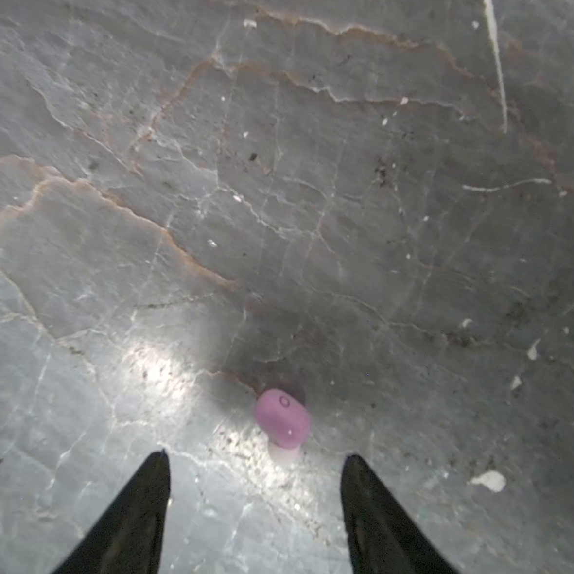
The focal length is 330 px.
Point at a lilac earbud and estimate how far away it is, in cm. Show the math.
Position in the image: (281, 420)
Endpoints: (257, 399), (306, 440)
Span in pixels = √((306 − 257)² + (440 − 399)²) = 64 px
Real span ≈ 2.3 cm
Distance = focal length × real span ÷ span in pixels = 330 × 2.3 ÷ 64 = 11.9 cm
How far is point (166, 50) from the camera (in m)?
0.12
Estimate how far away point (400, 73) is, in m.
0.12
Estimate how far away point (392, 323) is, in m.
0.13
